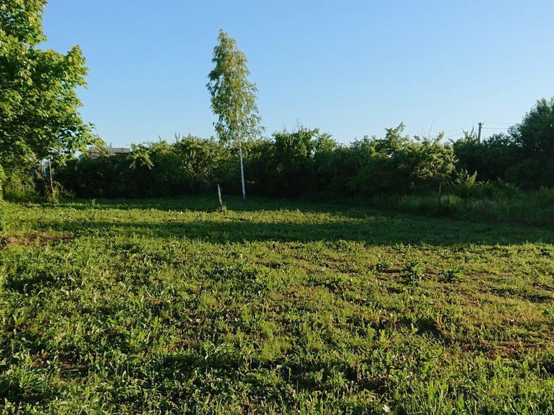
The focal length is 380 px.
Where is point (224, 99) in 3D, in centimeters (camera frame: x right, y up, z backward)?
(-292, 603, -2115)

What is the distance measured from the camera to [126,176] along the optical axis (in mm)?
22266

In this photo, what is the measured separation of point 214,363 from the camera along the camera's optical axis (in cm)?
344

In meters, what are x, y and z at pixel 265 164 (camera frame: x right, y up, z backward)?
(-0.67, 2.67, -23.46)

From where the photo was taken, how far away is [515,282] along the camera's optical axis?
236 inches

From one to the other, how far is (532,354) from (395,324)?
1.30m

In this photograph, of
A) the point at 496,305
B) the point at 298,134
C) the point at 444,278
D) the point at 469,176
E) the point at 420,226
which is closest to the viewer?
the point at 496,305

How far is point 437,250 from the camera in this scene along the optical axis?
8305 mm

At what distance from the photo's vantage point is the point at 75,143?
834 centimetres

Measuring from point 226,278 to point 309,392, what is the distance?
3163mm

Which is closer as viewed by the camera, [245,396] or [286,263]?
[245,396]

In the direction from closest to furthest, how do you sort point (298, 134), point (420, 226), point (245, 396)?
1. point (245, 396)
2. point (420, 226)
3. point (298, 134)

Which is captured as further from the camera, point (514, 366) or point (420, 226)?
point (420, 226)

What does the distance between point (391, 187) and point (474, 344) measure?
14.2 m

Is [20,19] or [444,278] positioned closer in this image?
[444,278]

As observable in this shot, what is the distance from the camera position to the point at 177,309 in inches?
186

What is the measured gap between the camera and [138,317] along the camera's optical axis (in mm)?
4413

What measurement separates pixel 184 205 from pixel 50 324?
13335mm

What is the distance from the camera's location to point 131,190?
22.1 meters

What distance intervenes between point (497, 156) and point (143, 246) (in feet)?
60.8

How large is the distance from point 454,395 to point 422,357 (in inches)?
23.4

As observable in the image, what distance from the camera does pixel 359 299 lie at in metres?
5.14

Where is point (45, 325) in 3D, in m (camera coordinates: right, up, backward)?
(-2.54, -1.29, -4.17)
